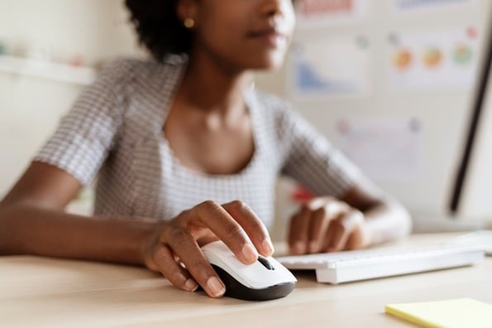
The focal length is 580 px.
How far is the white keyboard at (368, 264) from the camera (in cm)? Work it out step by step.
Opposite edges: (290, 269), (484, 251)
Real size ≈ 23.2 cm
Size in pixels = √((484 - 290)² + (269 - 251)²) = 195 px
Depth = focal length · real size / size in pixels = 580 · 23.2 / 195 = 69.0 cm
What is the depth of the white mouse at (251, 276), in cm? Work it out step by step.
Opposite edges: (202, 251), (297, 281)
Real size ≈ 9.4 cm
Size in pixels = √((297 - 202)² + (281 - 251)²) = 100 px
Depth = focal length · real size / size in pixels = 580 · 9.4 / 100 = 54.5 cm
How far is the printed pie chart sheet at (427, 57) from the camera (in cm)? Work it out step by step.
Opposite edges: (387, 57), (476, 57)
Real size ≈ 25.5 cm
Size in pixels = 476 - 387 = 89 px
Depth = focal length · real size / size in pixels = 580 · 25.5 / 89 = 166.2 cm
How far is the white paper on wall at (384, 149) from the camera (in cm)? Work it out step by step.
Opposite edges: (338, 145), (420, 145)
Real size ≈ 25.4 cm
Size in pixels = 420 - 338 = 82 px
Depth = focal length · real size / size in pixels = 580 · 25.4 / 82 = 179.7 cm
